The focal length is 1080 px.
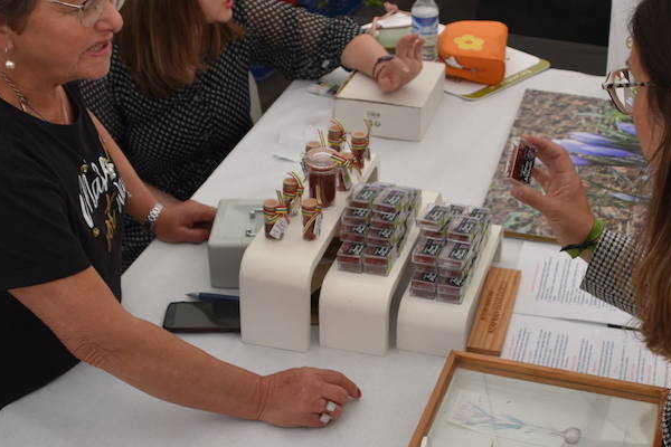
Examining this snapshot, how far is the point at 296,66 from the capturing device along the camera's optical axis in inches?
127

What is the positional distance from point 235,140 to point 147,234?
0.42 m

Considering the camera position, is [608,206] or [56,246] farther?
[608,206]

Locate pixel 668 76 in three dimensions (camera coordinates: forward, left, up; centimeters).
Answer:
(134, -41, 18)

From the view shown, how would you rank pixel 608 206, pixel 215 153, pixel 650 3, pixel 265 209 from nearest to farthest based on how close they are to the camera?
pixel 650 3 < pixel 265 209 < pixel 608 206 < pixel 215 153

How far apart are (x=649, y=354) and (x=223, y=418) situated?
839 millimetres

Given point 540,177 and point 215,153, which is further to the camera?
point 215,153

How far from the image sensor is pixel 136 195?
255cm

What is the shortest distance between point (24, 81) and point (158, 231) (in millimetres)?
648

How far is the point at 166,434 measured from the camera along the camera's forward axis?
194 cm

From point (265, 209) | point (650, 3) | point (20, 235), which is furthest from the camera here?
point (265, 209)

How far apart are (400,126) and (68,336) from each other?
135 centimetres

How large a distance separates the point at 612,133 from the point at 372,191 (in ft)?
3.41

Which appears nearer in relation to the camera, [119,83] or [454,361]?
[454,361]

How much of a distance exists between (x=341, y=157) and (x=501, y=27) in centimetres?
129

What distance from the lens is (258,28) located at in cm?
314

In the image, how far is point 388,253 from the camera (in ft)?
6.89

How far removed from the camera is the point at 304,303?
2.08 metres

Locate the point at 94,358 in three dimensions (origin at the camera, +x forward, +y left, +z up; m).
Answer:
(1.87, 0.42, -0.23)

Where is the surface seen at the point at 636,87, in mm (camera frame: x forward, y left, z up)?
(1514, -424, 191)

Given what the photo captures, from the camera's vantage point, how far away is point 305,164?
217 centimetres

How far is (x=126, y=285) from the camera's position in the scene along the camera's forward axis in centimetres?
237

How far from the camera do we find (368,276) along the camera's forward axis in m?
2.10
